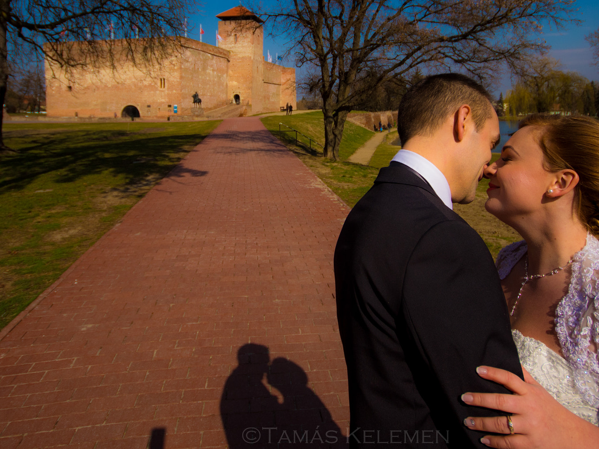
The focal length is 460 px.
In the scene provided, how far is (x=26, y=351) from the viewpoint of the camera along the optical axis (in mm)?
4396

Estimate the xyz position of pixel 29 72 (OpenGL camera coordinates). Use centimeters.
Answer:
(-749, 427, -1365)

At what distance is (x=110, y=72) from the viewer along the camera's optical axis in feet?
163

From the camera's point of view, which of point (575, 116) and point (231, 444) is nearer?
point (575, 116)

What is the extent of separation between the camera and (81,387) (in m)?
3.76

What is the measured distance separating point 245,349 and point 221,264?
248cm

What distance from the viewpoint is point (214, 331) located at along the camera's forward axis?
15.1 ft

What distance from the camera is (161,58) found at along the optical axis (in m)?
13.3

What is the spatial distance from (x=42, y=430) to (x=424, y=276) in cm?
329

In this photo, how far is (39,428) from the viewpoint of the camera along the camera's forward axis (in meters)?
3.32

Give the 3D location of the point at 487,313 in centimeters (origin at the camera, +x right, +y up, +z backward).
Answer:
(45, -21, -104)

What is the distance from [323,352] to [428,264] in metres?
3.27

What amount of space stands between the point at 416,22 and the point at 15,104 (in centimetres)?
6999

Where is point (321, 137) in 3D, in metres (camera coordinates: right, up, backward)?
(1.61, 6.04, -31.55)

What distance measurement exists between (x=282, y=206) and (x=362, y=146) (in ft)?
83.9

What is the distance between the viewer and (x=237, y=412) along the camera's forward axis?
3.37 meters

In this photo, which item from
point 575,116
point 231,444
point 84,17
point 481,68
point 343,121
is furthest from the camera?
point 343,121

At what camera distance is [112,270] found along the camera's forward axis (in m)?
6.44

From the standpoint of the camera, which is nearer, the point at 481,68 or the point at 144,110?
the point at 481,68

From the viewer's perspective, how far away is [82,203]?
427 inches

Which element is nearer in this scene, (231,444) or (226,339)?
(231,444)

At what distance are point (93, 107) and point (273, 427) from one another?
53.0 meters

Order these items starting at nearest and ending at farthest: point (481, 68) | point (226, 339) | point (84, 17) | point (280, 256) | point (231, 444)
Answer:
point (231, 444), point (226, 339), point (280, 256), point (84, 17), point (481, 68)
